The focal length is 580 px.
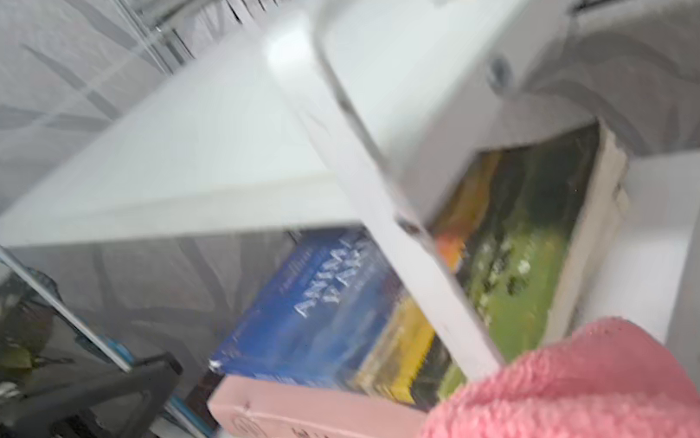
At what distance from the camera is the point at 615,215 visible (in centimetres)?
26.0

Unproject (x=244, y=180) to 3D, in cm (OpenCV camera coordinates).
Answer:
(-2.5, -0.9, 15.0)

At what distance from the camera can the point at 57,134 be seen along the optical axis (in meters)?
0.81

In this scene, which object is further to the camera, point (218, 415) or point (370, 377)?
point (218, 415)

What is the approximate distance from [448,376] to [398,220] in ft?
0.45

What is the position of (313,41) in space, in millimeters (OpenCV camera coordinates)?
(-5, -25, 92)

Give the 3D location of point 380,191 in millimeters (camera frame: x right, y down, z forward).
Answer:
(6, -4, 103)

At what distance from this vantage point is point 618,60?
1.717 ft

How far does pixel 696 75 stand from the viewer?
48.6cm

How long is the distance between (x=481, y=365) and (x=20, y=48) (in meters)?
0.81

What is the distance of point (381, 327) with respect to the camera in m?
0.28

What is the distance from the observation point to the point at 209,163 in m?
0.18

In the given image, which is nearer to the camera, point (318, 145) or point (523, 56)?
point (318, 145)

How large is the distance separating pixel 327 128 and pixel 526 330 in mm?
149

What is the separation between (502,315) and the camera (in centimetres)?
23.2

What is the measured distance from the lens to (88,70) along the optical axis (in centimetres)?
83.9

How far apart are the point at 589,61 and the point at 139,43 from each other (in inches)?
24.59

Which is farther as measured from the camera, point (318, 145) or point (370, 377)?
point (370, 377)

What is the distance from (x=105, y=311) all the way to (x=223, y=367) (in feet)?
1.81

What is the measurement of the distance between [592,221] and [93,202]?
201mm

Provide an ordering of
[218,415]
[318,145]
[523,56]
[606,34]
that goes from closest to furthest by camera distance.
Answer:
1. [318,145]
2. [523,56]
3. [218,415]
4. [606,34]

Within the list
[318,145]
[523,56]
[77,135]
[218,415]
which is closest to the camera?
[318,145]

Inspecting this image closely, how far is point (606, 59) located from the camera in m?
0.53
